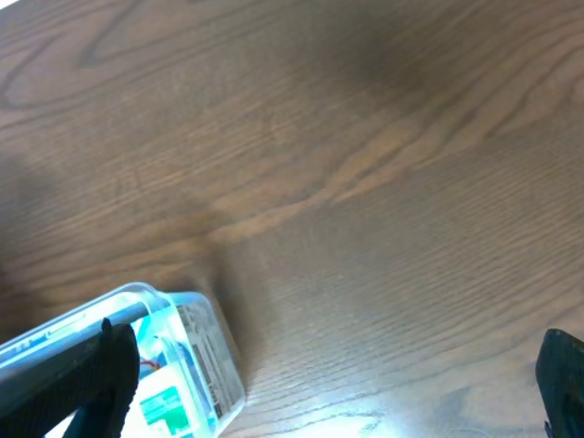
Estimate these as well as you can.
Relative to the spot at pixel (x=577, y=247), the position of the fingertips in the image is lower.
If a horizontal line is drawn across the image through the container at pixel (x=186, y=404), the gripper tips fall above it.
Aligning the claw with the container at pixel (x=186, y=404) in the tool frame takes 11.1 cm left and 17.9 cm down.
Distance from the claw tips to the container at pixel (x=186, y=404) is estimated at 25.0 cm.
